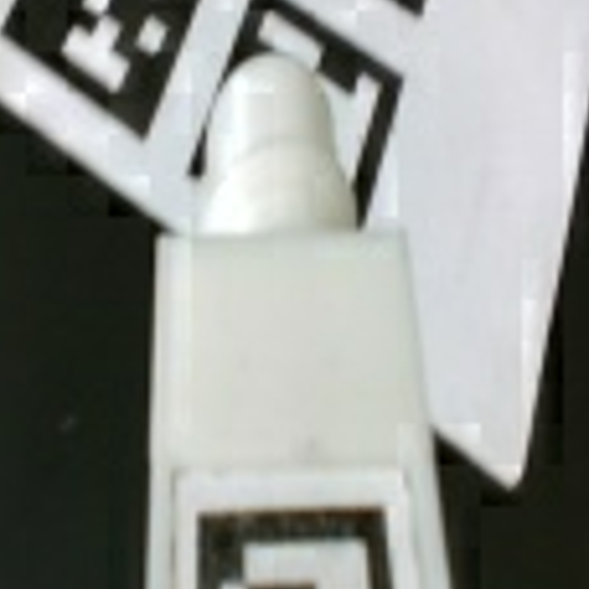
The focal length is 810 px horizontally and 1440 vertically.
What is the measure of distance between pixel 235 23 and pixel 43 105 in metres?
0.058

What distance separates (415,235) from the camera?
23.0 cm

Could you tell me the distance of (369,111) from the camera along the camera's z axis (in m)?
0.241

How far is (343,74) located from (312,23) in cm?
1.4

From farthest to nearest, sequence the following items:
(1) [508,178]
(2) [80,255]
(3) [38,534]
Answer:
(1) [508,178] > (2) [80,255] > (3) [38,534]

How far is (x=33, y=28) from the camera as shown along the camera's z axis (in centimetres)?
23.7

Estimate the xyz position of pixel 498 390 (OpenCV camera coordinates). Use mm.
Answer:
(53, 14, 218)

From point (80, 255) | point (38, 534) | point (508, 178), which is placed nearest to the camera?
point (38, 534)

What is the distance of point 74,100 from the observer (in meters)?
0.231

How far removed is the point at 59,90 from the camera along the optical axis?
0.231 m

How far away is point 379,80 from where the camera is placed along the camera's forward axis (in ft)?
0.804

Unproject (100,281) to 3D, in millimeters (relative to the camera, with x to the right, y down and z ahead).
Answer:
(-52, -2, 214)

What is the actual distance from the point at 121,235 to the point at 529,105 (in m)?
0.122

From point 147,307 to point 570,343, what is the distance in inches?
4.46

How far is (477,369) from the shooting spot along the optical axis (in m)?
0.219

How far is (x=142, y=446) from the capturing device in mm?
201

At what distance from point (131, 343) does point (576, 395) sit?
11.7cm

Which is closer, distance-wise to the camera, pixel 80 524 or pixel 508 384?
pixel 80 524

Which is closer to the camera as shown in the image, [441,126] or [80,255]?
[80,255]

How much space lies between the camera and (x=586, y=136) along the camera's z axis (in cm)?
24.7

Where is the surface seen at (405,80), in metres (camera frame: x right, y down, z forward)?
(0.033, -0.036, 0.246)

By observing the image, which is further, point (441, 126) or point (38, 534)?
point (441, 126)

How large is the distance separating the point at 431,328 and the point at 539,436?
31mm
